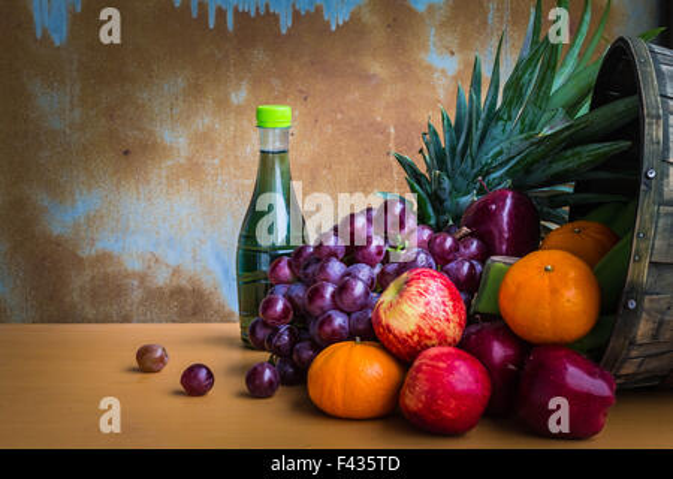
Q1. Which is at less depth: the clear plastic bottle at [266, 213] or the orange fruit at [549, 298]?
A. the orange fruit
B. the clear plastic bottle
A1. A.

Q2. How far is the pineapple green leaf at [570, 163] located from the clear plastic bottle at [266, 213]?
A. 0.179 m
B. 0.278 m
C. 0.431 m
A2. B.

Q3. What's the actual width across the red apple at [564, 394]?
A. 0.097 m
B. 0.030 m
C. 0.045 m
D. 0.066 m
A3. D.

